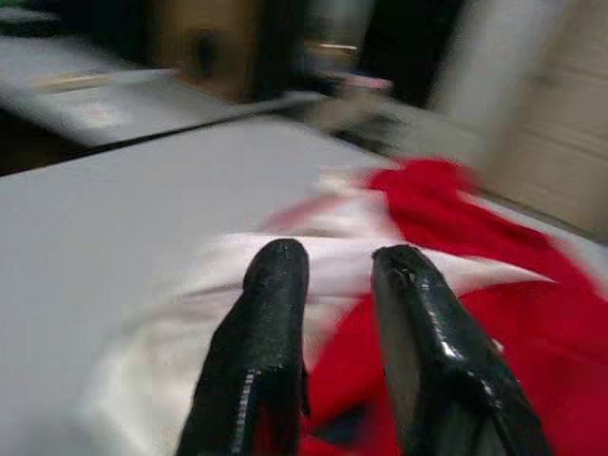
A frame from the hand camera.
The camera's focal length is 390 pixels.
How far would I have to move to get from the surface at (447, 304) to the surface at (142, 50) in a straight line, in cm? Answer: The distance is about 99.8 cm.
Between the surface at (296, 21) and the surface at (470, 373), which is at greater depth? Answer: The surface at (296, 21) is further.
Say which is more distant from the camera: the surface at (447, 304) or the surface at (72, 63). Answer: Probably the surface at (72, 63).
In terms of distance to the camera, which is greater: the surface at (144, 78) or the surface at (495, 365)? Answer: The surface at (144, 78) is farther.
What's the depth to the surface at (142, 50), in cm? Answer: Looks like 87.8 cm.
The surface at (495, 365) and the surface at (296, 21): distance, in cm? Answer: The distance is about 91.6 cm.
